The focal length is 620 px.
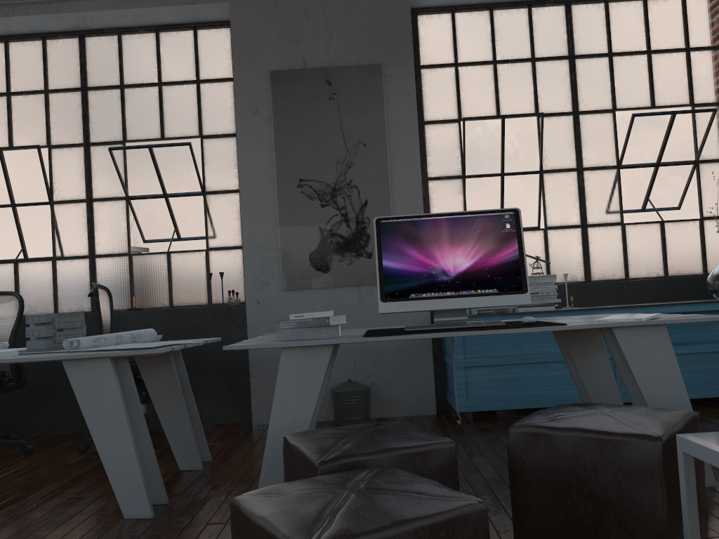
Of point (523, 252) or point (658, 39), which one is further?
point (658, 39)

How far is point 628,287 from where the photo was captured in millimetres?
4734

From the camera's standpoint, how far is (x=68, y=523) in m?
2.58

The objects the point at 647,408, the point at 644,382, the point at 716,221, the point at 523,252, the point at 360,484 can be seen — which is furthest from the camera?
the point at 716,221

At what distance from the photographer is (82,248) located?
4.96 metres

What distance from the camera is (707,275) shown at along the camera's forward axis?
15.5 ft

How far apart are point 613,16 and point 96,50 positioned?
4146 millimetres

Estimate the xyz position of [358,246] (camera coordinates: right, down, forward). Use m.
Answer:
(-0.01, -0.30, 4.59)

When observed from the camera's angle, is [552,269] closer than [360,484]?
No

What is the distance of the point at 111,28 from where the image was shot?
4978mm

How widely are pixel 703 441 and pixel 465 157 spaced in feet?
12.0

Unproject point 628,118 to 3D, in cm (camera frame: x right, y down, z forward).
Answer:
(1406, -881, 3251)

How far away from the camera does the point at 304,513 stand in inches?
50.7

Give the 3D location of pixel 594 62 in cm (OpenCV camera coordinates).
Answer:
(187, -178, 495)

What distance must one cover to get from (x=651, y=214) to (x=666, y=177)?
1186 inches

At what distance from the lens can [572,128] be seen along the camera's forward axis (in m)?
4.94

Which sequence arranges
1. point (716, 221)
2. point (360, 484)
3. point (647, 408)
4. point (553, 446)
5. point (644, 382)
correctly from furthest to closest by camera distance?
point (716, 221) → point (644, 382) → point (647, 408) → point (553, 446) → point (360, 484)

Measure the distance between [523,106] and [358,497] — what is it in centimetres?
427

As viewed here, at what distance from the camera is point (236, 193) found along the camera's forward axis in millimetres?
4954

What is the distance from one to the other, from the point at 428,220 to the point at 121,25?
3425 mm

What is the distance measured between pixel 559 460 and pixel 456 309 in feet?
3.82

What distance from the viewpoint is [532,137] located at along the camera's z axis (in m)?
4.84

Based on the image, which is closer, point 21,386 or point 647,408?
point 647,408
